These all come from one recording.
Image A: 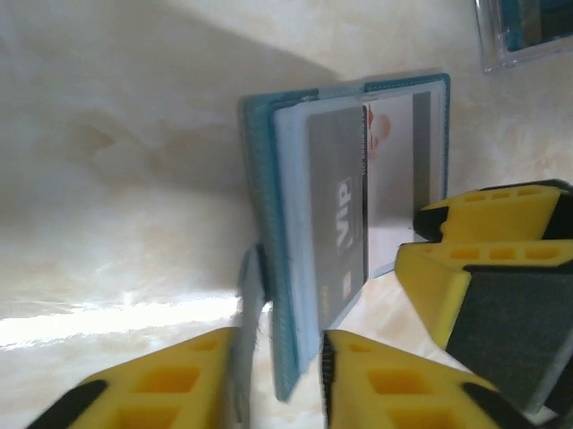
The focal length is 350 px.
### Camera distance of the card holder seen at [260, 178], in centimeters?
10.4 centimetres.

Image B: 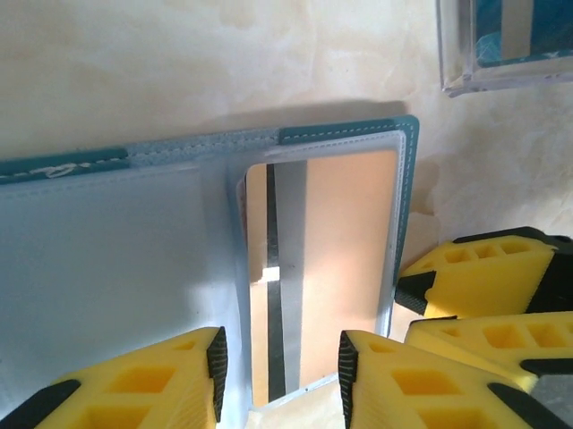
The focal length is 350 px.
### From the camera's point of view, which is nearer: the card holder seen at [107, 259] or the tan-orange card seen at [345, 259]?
The card holder.

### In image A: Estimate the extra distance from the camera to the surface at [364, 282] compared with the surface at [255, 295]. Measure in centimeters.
6.2 centimetres.

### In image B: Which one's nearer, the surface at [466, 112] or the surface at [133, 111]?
The surface at [133, 111].

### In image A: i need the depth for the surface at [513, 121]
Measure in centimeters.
23.8 centimetres.

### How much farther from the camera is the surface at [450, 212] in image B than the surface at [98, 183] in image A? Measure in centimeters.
5.0 centimetres.

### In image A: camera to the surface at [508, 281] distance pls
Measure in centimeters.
11.1 centimetres.

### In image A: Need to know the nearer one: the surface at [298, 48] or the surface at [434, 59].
The surface at [298, 48].

